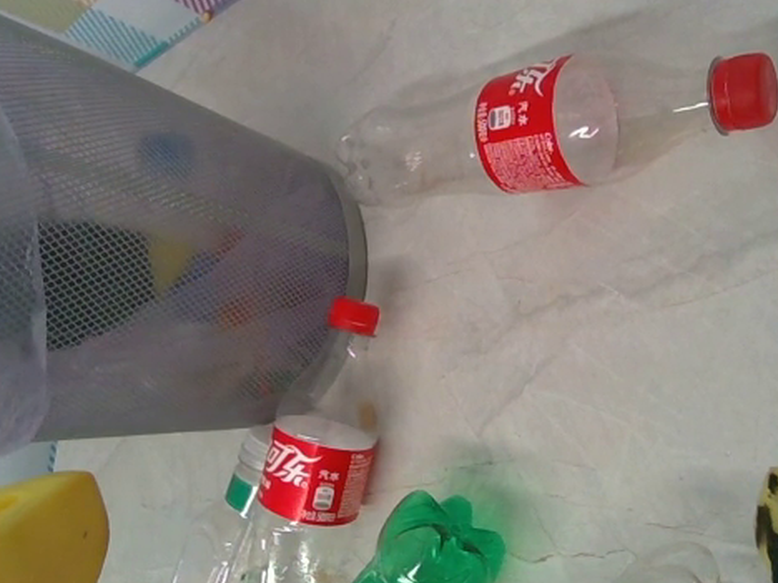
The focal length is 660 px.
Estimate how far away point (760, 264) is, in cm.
27.9
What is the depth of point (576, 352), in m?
0.330
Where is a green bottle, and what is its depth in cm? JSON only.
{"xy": [429, 578], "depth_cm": 30.3}
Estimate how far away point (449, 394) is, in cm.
38.0
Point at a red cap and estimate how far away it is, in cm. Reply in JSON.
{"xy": [743, 82], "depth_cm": 25.4}
